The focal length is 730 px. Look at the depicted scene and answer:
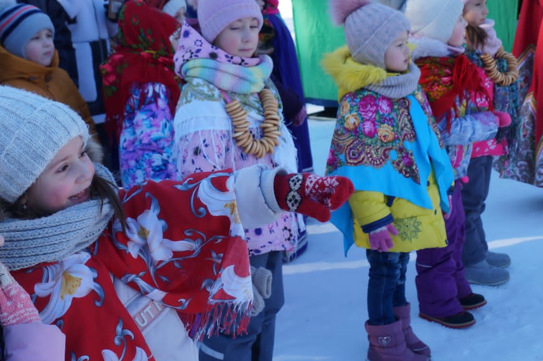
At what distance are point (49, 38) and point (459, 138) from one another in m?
1.86

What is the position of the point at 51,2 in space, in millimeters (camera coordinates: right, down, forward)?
(-1116, -903, 3635)

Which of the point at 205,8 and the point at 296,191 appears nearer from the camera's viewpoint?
the point at 296,191

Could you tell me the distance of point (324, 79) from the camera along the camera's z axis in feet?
23.1

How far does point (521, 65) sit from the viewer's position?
4.69 m

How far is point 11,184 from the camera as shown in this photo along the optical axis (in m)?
1.50

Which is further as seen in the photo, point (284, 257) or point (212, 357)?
point (284, 257)

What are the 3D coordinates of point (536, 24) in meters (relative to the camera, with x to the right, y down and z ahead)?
(1.63, -0.96, 4.59)

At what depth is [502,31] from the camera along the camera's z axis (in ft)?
20.3

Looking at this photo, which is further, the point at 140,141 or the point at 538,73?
the point at 538,73

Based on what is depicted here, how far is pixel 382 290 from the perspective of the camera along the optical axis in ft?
9.70

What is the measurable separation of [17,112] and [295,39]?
5.84 metres

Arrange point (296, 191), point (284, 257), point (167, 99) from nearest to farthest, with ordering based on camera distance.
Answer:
point (296, 191), point (167, 99), point (284, 257)

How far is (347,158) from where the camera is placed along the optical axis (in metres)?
2.77

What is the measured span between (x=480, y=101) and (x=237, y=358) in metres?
1.64

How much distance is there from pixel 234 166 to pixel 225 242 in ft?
3.22

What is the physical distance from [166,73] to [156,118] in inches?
9.2

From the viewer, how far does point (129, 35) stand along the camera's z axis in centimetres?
328

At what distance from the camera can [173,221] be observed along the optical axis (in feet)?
5.19

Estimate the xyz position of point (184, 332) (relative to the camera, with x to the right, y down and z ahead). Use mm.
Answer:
(-200, 350, 1665)

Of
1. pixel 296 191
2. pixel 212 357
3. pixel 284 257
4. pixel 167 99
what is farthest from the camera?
pixel 284 257

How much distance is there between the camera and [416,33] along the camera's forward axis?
3346 millimetres

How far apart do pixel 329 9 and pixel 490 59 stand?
0.88m
